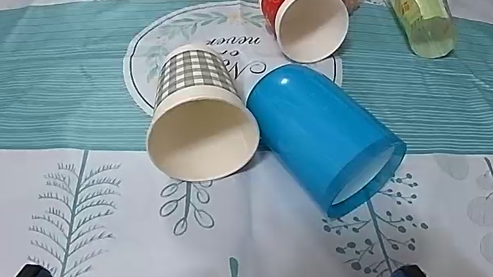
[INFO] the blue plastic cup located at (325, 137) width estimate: 63 mm.
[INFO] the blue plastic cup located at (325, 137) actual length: 117 mm.
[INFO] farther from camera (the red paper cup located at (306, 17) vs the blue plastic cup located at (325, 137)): The red paper cup.
